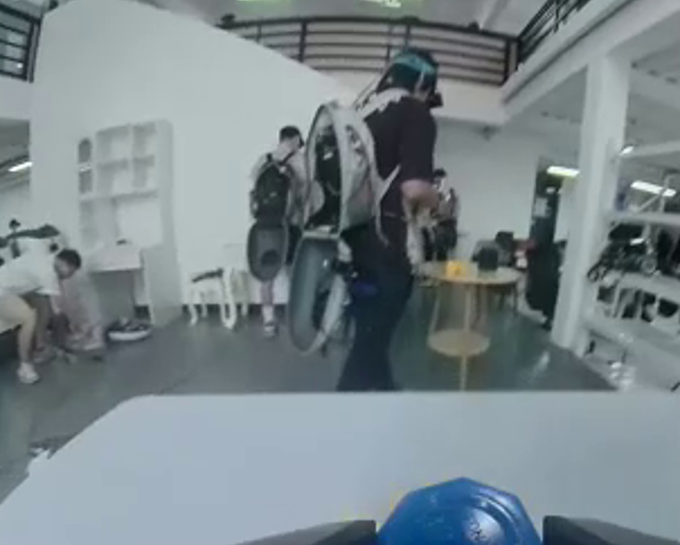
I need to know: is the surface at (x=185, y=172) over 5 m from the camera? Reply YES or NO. NO
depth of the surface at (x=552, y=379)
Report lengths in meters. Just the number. 1.96
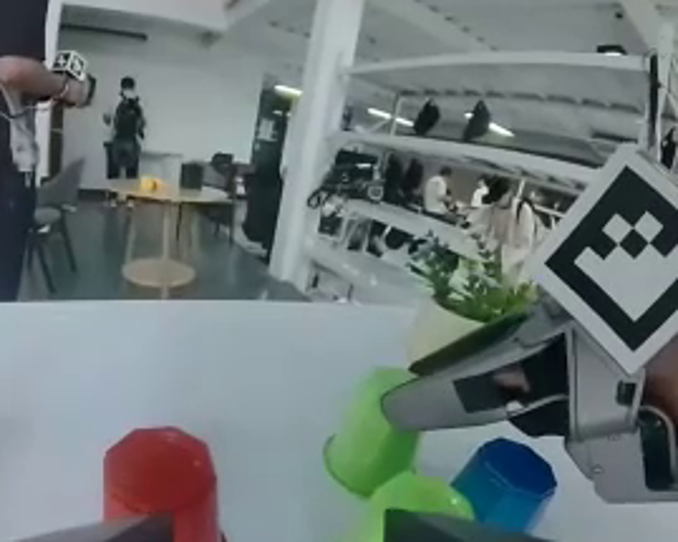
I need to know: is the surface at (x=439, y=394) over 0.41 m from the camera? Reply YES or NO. NO
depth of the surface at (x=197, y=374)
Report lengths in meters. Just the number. 0.33
